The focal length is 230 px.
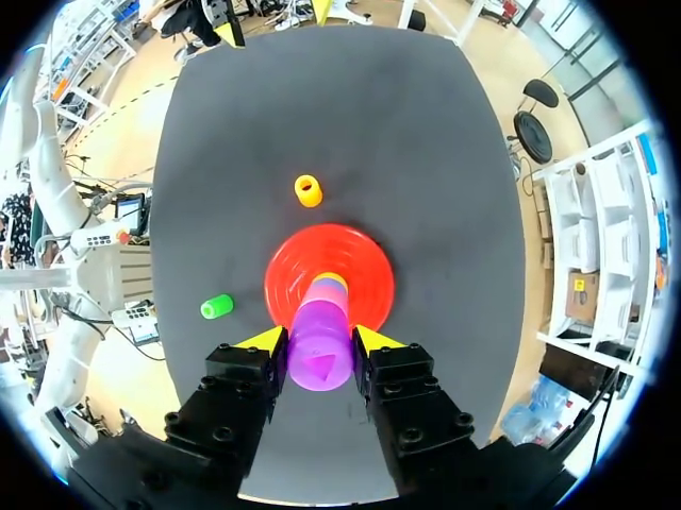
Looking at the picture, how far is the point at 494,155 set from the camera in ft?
0.95

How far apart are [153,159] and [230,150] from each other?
4.017 ft

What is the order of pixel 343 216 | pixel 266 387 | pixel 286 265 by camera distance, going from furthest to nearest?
pixel 343 216 > pixel 286 265 > pixel 266 387

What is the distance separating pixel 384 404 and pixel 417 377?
2.0cm

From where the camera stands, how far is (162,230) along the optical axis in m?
0.32

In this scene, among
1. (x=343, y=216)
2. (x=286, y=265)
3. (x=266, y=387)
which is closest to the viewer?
(x=266, y=387)

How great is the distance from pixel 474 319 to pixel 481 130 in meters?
0.33

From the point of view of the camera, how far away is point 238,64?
32.0 centimetres

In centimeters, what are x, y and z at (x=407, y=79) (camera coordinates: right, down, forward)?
(14.3, -30.6, 30.2)

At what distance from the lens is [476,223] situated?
0.29 metres

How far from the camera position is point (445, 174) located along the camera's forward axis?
0.29m

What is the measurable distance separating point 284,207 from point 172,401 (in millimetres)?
1746

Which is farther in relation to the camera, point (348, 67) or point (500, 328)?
point (348, 67)

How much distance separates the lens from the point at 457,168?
0.965 ft

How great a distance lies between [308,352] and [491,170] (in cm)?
38.9

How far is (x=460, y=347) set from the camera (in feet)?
0.94

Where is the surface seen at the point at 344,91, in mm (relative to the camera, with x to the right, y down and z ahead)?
(27, -260, 307)

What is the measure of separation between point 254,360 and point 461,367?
0.36 metres

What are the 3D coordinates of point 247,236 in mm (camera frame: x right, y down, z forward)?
(-114, -17, 307)

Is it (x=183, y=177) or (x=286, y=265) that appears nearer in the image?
(x=286, y=265)

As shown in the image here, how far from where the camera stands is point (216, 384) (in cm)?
6.8

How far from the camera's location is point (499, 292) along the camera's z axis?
28.4 centimetres

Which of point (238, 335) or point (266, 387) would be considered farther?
point (238, 335)
